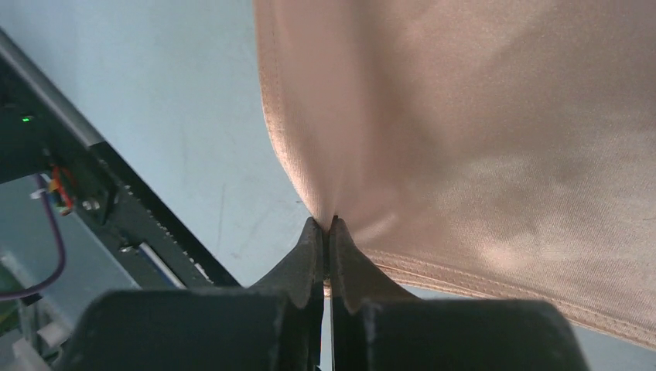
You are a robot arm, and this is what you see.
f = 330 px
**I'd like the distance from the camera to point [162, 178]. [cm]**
Around 26.1 cm.

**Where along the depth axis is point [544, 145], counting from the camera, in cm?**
12.2 cm from the camera.

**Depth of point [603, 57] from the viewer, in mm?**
105 mm, roughly.

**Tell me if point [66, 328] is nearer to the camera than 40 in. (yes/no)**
yes

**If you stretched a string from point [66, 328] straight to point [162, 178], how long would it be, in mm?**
roughly 578 mm

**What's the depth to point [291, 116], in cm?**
11.8 cm.

